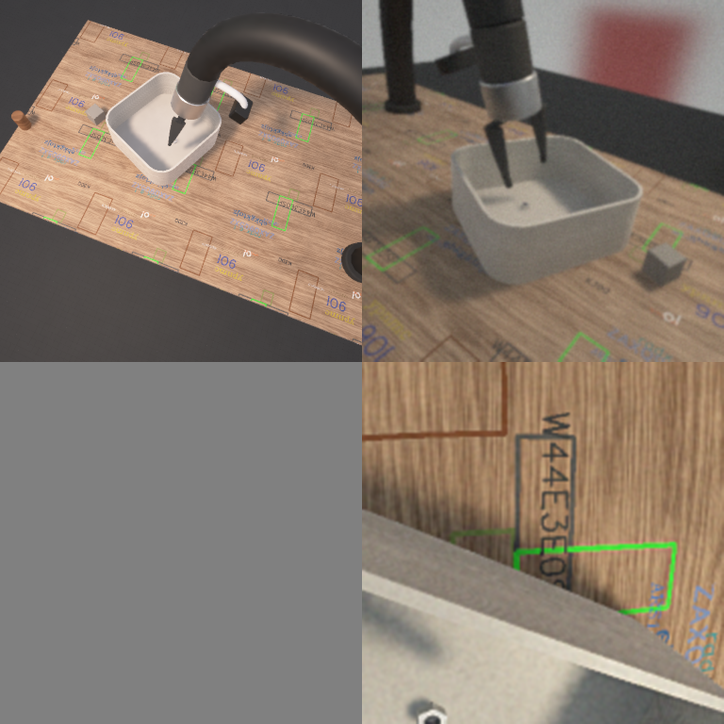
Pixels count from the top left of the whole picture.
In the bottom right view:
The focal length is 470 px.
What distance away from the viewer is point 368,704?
0.192m

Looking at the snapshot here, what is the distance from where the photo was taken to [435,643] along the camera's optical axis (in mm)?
196

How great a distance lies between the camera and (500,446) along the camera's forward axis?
19.0 cm

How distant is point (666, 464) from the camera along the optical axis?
0.217 metres

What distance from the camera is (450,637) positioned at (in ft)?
0.649

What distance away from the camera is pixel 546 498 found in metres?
0.201

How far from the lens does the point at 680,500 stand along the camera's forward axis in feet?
0.735

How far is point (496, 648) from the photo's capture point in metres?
0.206

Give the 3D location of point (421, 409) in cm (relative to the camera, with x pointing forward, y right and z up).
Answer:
(17.6, -4.6, 5.3)

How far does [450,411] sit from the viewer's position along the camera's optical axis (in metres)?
0.180
